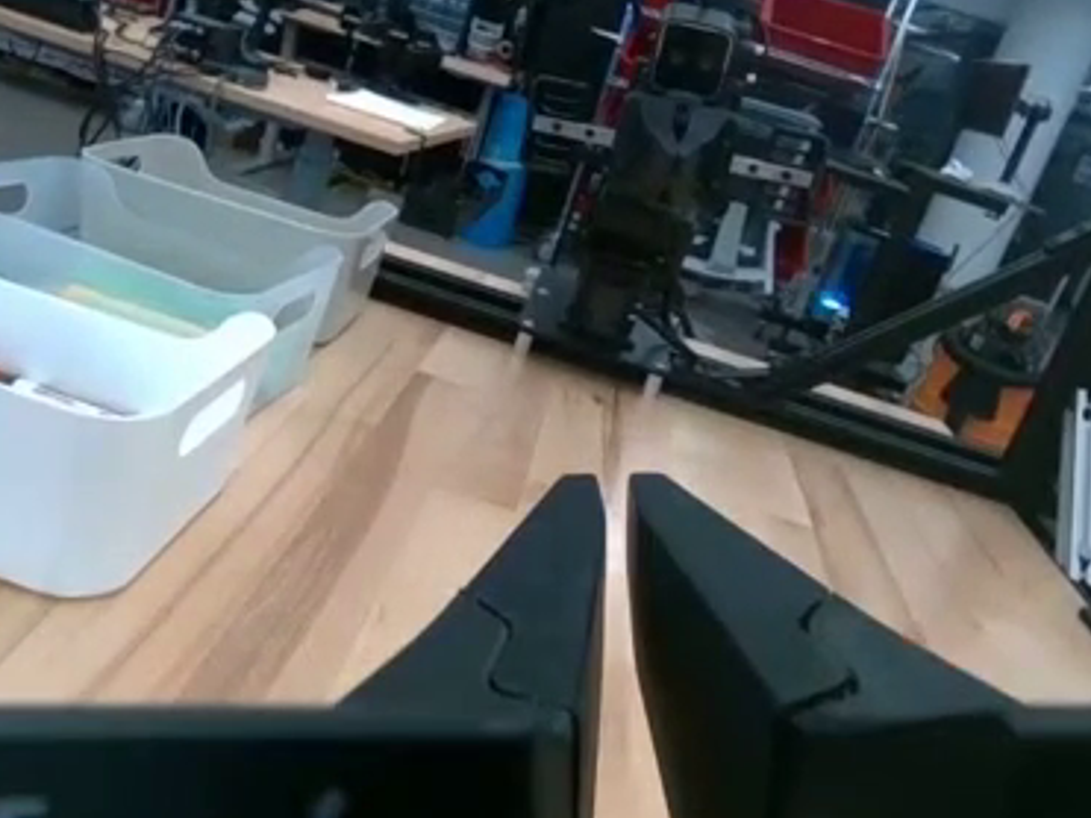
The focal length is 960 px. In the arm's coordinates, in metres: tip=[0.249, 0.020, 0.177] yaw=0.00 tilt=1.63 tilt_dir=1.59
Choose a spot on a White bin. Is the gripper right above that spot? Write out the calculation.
White bin: at (19, 484)
Where the gripper would land: below the image
Gap right in the image ≈ -0.158 m
Gap up in the image ≈ 0.213 m
Image right, in the arm's axes = (cos(yaw), sin(yaw)) = (cos(0.00), sin(0.00)) = (1.000, 0.000)
Image up, in the arm's axes = (-sin(yaw), cos(yaw)) = (0.000, 1.000)
Move = gap right × image right + gap up × image up = -0.158 × (1.000, 0.000) + 0.213 × (0.000, 1.000) = (-0.158, 0.213) m
Target = tip + move = (0.249, 0.020) + (-0.158, 0.213) = (0.091, 0.233) m
Length of the move = √((-0.158)² + 0.213²) = 0.265 m
Lined up (within 0.02 m)? 0.265 ≥ 0.02, so no
